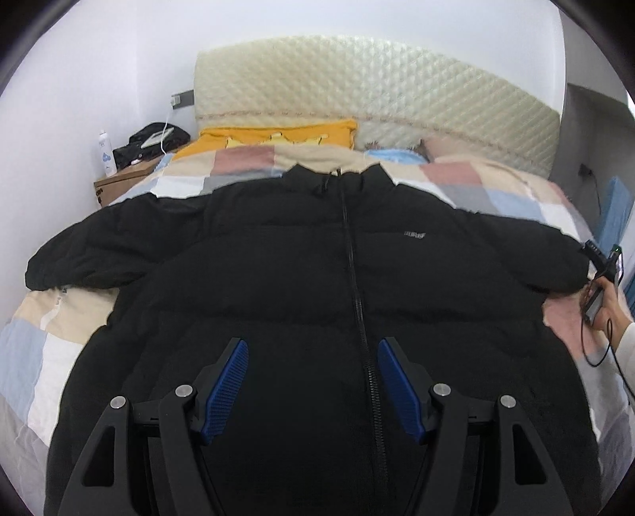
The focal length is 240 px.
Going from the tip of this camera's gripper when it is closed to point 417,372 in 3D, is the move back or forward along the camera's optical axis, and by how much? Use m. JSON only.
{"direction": "back", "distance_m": 0.046}

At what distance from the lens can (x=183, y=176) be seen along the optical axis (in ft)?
1.908

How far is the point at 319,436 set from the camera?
0.433ft

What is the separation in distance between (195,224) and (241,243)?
10.3cm

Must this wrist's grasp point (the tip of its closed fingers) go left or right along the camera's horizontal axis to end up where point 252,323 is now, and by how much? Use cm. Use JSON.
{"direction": "left", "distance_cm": 5.4}

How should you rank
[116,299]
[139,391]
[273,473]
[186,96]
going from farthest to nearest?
1. [186,96]
2. [116,299]
3. [139,391]
4. [273,473]

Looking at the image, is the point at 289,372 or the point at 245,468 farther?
the point at 289,372

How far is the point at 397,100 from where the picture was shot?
0.718 m

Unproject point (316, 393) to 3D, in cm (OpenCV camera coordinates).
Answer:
(0.1, 8.2, 15.7)

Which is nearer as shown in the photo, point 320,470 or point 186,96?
point 320,470

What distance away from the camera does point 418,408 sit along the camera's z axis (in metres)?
0.066

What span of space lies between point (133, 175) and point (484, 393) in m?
1.158

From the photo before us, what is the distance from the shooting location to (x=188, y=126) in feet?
3.154

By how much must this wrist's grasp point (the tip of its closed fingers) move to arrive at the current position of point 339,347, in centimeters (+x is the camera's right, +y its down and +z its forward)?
(2.0, 2.2, 6.2)

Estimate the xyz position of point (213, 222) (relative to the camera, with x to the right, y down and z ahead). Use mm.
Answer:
(-153, -82, 338)

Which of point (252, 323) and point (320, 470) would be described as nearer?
point (320, 470)

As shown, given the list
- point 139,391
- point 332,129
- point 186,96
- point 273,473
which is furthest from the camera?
point 186,96

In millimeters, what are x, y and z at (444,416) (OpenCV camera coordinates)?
(40, 43, 59)

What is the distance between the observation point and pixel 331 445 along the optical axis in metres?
0.127

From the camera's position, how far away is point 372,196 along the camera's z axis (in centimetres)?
39.5

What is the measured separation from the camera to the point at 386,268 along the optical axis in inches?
10.66

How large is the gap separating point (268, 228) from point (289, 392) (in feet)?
0.735

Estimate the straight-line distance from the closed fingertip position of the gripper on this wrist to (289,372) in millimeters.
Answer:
56

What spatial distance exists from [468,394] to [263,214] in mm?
338

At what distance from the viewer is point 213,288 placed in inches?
9.35

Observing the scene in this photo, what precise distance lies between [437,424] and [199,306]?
0.222 m

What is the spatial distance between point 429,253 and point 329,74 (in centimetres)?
84.3
